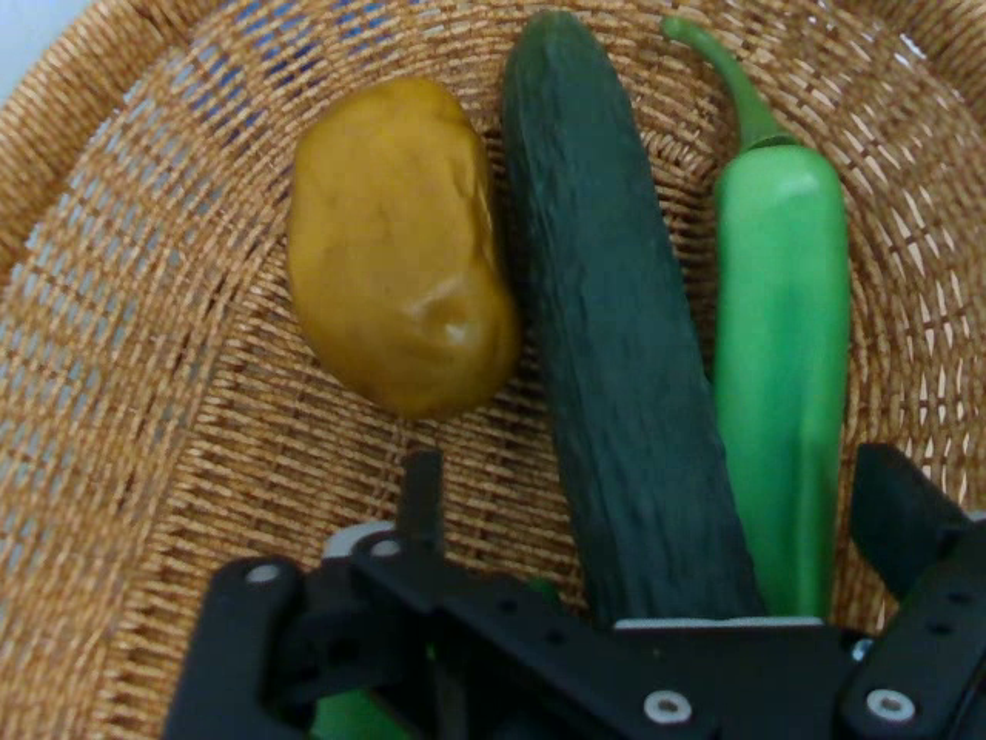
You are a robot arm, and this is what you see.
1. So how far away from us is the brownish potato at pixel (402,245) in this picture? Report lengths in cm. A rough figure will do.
24cm
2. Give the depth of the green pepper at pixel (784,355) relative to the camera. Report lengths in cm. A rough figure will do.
22cm
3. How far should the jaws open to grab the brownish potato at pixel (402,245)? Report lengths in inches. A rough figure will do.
2in
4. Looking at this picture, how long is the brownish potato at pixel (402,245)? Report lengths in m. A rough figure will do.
0.09m
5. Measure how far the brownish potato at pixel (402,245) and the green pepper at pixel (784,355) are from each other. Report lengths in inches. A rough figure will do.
4in
